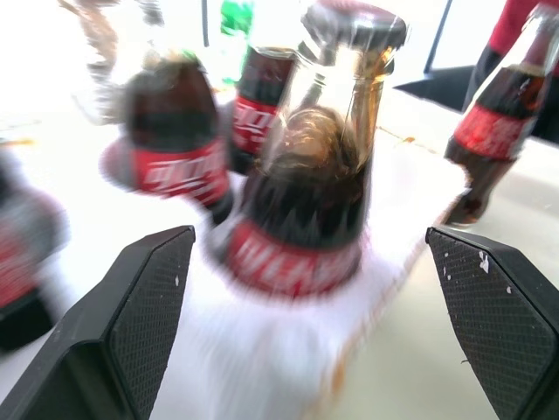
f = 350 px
Kindly provide the distance between the spot at pixel x=547, y=294 and the spot at pixel x=505, y=251. Use centimetres.
1.3 cm
how far is it the spot at pixel x=334, y=87 to the spot at pixel x=194, y=181
(A) 6.7 cm
(B) 4.6 cm
(C) 9.8 cm
C
Camera distance of the spot at pixel x=276, y=50?
(A) 49.1 cm
(B) 32.9 cm
(C) 22.0 cm
(D) 73.2 cm
C
Depth reading at the spot at pixel x=548, y=357?
(A) 4.1 cm
(B) 5.8 cm
B
